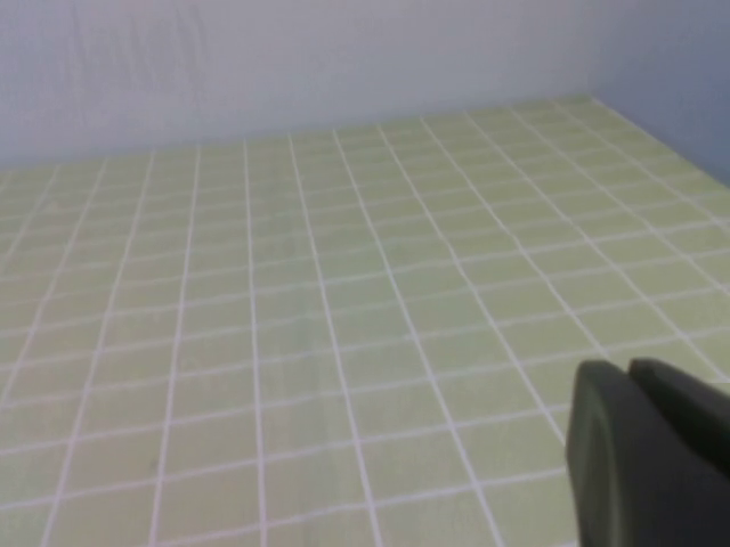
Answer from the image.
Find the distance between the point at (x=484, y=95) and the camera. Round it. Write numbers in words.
thirty inches

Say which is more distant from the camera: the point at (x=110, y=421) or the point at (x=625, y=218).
the point at (x=625, y=218)

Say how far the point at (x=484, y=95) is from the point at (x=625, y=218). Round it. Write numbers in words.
eleven inches

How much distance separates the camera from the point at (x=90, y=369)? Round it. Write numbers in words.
seventeen inches

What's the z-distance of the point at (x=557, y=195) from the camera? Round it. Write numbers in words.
twenty-three inches

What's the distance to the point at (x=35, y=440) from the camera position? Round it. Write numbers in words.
fifteen inches

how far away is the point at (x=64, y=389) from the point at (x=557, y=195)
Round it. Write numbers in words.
sixteen inches

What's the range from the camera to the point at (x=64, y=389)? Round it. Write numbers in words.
seventeen inches

